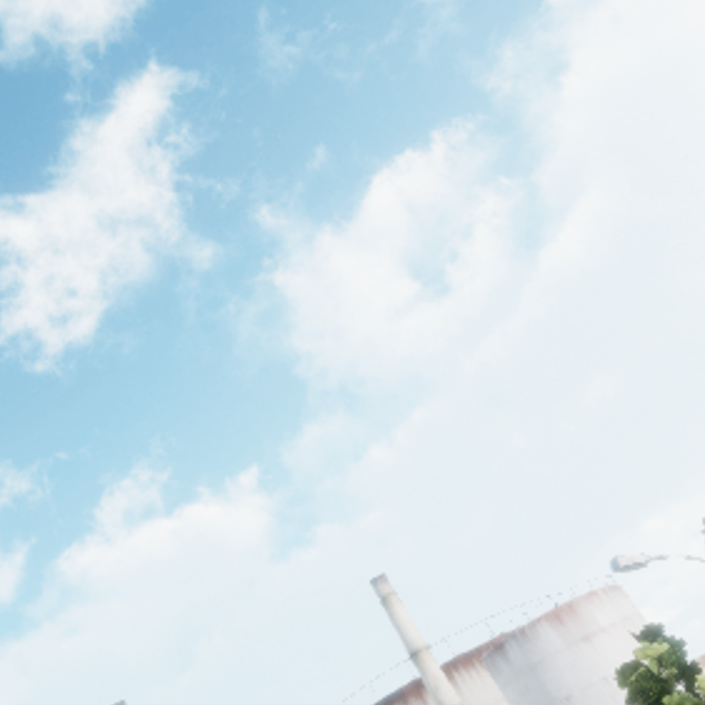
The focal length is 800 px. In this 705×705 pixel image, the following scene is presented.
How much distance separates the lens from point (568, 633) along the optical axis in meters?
66.0

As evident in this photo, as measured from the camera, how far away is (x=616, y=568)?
21.5m

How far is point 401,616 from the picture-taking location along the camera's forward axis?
219ft

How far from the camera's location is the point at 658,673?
35.8 meters
